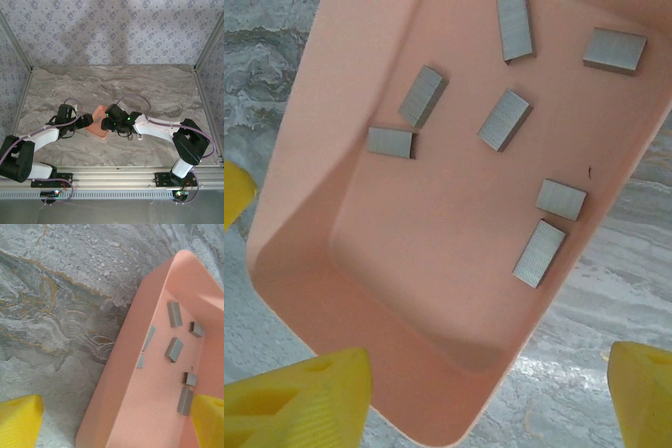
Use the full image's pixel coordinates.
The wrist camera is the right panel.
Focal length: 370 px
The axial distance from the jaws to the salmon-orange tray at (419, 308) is 7.9 centimetres.
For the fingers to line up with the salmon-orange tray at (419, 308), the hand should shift 3.4 centimetres left.
